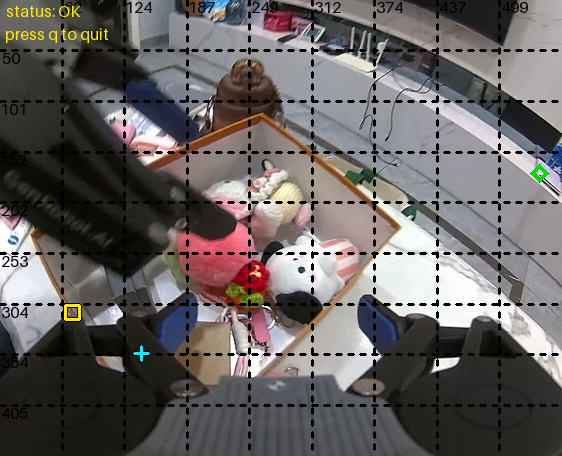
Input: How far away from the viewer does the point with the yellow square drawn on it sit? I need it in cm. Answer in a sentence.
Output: The camera is 19.3 cm from the point with the yellow square drawn on it.
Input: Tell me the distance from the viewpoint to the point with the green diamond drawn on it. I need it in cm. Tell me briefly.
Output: 91.8 cm, roughly.
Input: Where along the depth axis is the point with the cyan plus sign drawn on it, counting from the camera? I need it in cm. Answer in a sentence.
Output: That's 6.7 cm.
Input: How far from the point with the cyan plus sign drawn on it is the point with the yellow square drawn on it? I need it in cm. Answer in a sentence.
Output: I get 18.1 cm.
